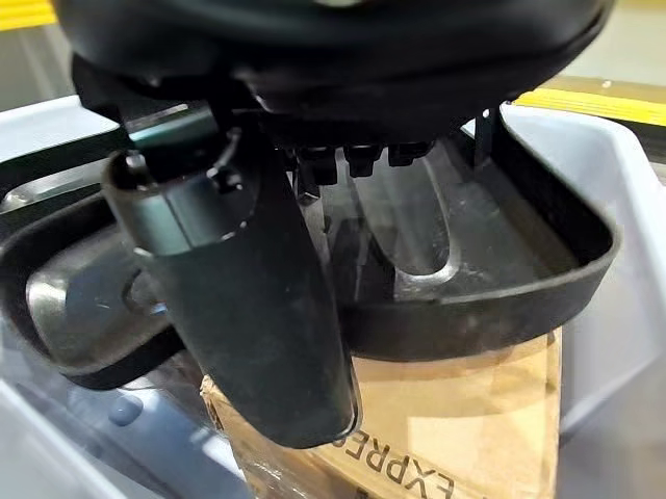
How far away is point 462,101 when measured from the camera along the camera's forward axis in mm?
54

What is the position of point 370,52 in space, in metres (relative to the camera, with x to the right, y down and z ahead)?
(0.006, -0.030, 0.046)

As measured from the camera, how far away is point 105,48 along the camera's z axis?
0.045 meters

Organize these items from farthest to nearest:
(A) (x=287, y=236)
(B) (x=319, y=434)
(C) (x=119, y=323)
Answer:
(C) (x=119, y=323), (B) (x=319, y=434), (A) (x=287, y=236)

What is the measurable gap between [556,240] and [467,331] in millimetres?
77

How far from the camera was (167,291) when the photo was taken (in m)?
0.061

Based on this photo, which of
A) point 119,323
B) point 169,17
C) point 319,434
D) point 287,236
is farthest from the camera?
point 119,323

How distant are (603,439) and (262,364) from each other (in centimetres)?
15.7

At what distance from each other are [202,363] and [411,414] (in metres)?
0.084

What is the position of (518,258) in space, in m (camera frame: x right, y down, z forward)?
(0.086, -0.001, 0.143)

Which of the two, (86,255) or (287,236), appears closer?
(287,236)

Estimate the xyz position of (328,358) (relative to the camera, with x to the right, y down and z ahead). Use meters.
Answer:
(-0.001, 0.025, 0.080)

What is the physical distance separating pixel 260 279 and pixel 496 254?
0.405 ft

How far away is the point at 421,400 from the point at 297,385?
6.6 cm

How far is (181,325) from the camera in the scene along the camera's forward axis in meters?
0.067

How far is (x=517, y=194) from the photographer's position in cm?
17.2

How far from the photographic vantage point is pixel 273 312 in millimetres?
67

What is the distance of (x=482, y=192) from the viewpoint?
7.10 inches

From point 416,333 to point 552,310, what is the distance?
50 mm

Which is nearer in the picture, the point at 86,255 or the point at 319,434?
the point at 319,434

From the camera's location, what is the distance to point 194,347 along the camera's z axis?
70 mm

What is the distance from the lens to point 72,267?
20.2cm

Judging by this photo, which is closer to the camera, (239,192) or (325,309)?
(239,192)
